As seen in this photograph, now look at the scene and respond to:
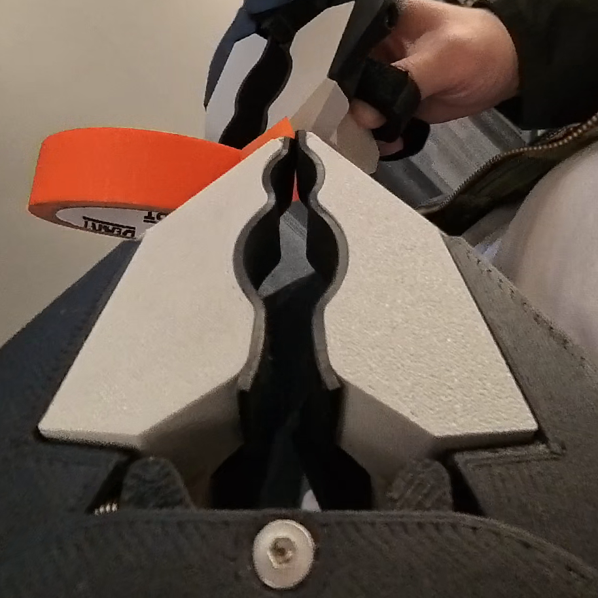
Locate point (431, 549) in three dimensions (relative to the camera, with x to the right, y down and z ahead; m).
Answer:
(0.013, 0.023, 0.057)

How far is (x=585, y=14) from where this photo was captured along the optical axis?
0.839 ft

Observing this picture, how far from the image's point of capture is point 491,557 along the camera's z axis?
0.056 meters

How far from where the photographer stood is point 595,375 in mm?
76

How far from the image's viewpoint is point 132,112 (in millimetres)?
435

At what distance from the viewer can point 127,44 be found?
0.467 m

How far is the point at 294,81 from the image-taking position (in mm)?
188

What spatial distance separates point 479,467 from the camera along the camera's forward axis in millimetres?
67

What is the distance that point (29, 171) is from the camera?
358 mm

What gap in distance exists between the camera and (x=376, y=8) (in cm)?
18.1
